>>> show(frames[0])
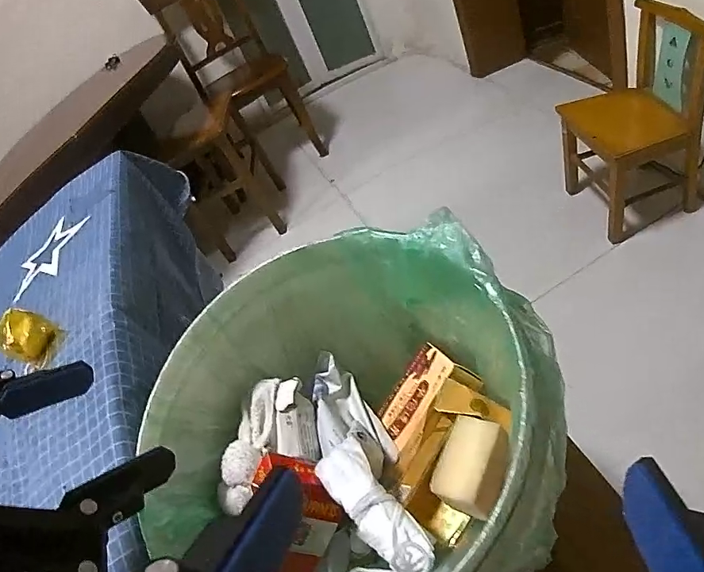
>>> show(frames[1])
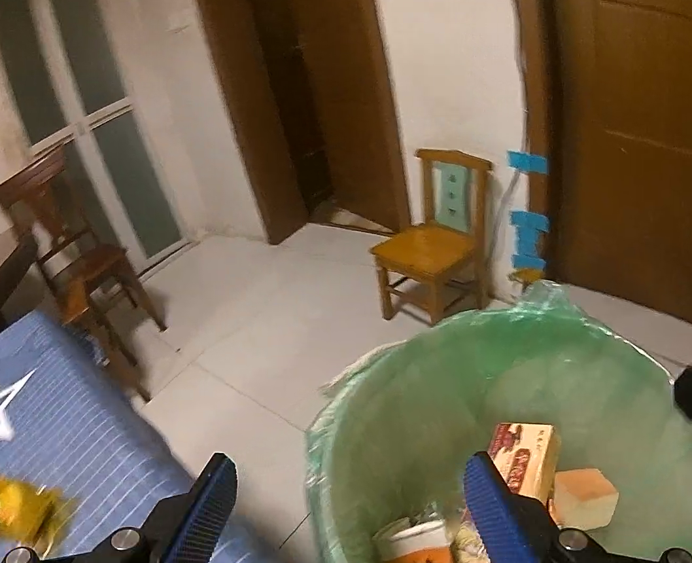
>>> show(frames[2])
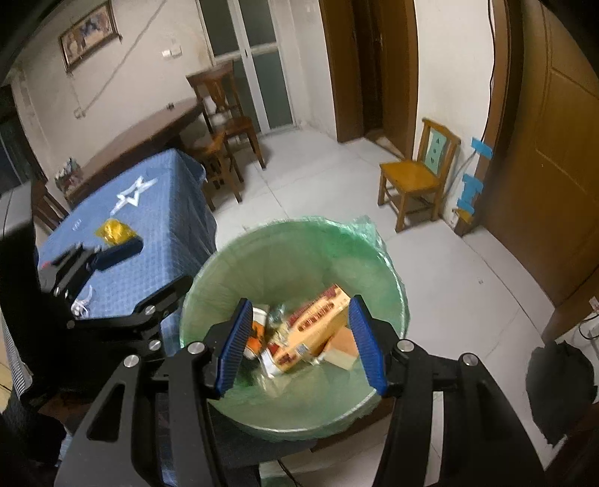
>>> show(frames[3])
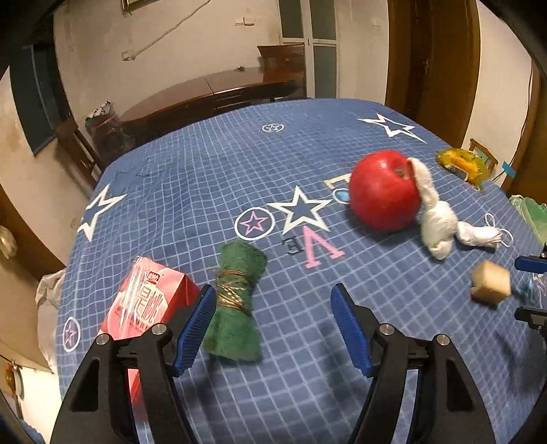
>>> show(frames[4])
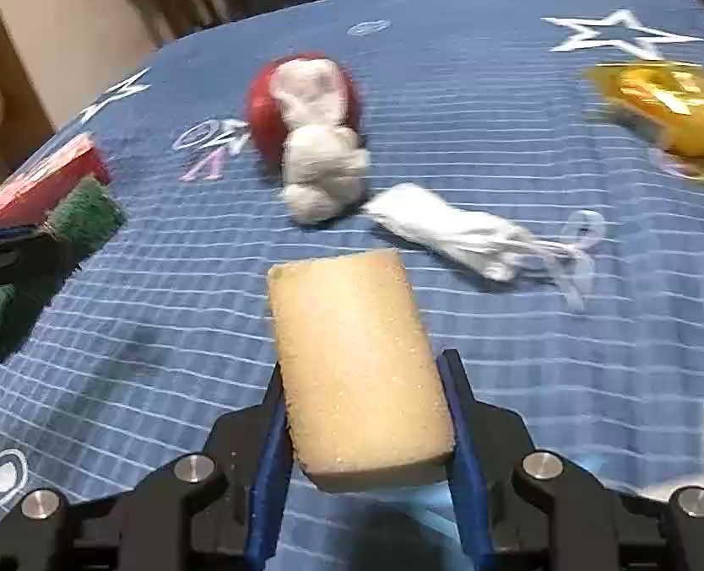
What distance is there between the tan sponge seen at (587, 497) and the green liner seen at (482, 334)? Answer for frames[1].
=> 14.2 cm
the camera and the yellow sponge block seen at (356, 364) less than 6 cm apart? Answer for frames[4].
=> no
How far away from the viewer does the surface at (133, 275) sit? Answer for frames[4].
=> 30.8 cm
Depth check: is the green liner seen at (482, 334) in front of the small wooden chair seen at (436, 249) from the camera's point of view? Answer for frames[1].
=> yes
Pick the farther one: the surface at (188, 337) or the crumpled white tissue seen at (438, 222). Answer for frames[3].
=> the crumpled white tissue seen at (438, 222)
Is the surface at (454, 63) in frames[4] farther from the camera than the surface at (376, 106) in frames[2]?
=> no
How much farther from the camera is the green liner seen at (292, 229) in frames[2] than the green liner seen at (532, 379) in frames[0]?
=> 9.9 cm
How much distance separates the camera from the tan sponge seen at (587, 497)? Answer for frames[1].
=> 21.2 cm
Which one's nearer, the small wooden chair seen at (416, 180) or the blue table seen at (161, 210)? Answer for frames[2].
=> the blue table
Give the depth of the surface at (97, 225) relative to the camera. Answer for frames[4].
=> 19.3 cm
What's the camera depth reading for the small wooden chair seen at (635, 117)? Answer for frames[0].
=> 93.9 cm
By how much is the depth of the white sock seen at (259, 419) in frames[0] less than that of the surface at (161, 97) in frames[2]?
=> 112.0 cm
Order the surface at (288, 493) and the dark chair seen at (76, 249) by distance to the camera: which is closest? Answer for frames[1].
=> the surface at (288, 493)
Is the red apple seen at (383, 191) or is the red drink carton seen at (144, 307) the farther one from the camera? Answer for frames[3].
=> the red apple
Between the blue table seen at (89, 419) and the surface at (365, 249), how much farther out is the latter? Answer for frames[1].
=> 157.0 cm
